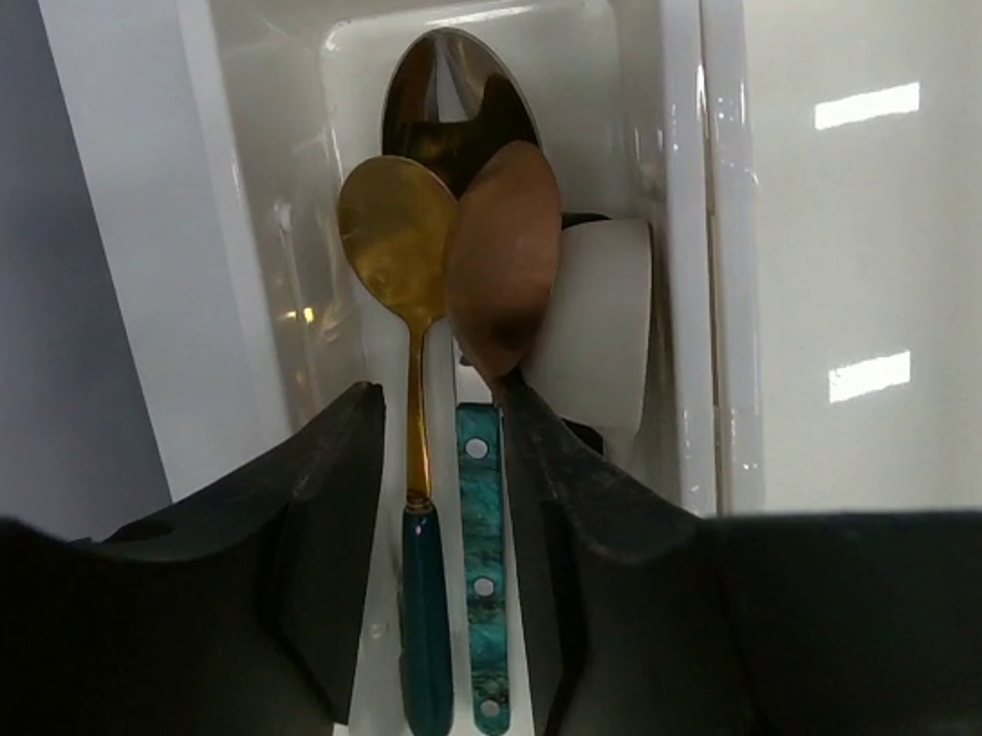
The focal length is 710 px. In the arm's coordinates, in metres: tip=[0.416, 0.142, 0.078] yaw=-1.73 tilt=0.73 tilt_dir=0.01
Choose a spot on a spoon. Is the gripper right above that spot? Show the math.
Spoon: at (398, 211)
Going straight down, the gripper lands at: (453, 372)
Error right in the picture ≈ -0.015 m
Error up in the picture ≈ 0.037 m
Picture right, in the arm's axes = (cos(yaw), sin(yaw)) = (cos(-1.73), sin(-1.73)) = (-0.159, -0.987)
Picture up, in the arm's axes = (-sin(yaw), cos(yaw)) = (0.987, -0.159)
Move = error right * picture right + error up * picture up = -0.015 * (-0.159, -0.987) + 0.037 * (0.987, -0.159) = (0.039, 0.009) m
New position = tip + move = (0.416, 0.142) + (0.039, 0.009) = (0.455, 0.151) m
Distance to move = sqrt(0.039^2 + 0.009^2) = 0.040 m
Lined up (within 0.02 m)? 0.040 >= 0.02, so no
